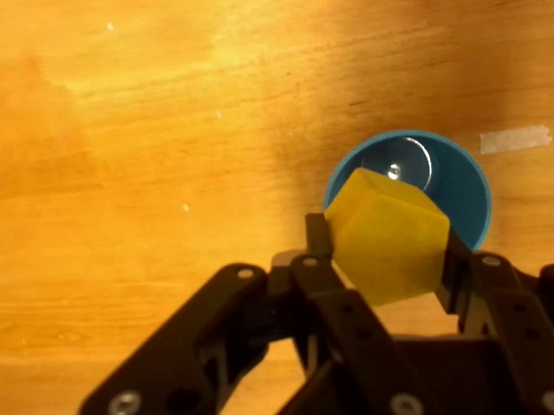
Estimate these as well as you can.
Would you say the spot at pixel (362, 68) or the spot at pixel (164, 237) is farther from the camera?
Answer: The spot at pixel (164, 237)
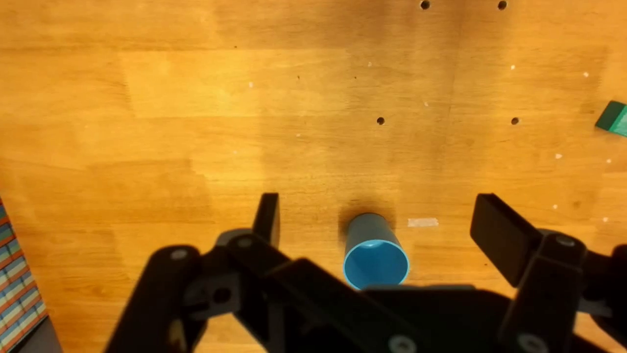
Would you say the spot at pixel (595, 308) or the spot at pixel (502, 144) is farther from the camera?
Answer: The spot at pixel (502, 144)
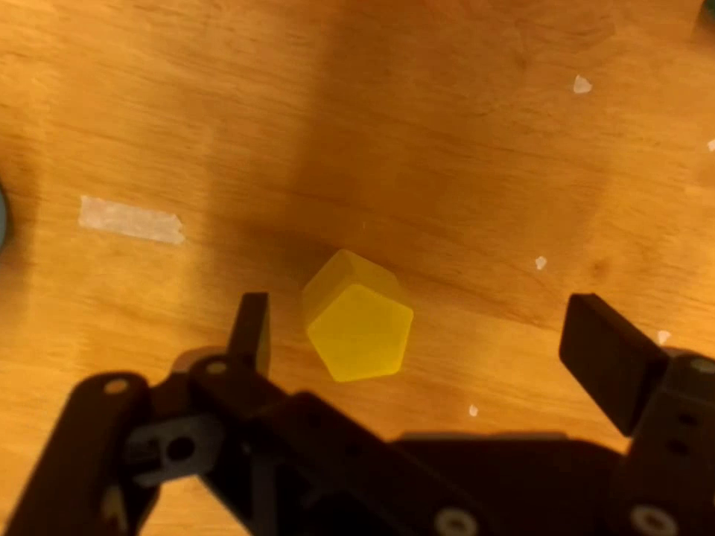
Would you say the spot at pixel (629, 250) or the spot at pixel (158, 476) is farther from the camera?
Answer: The spot at pixel (629, 250)
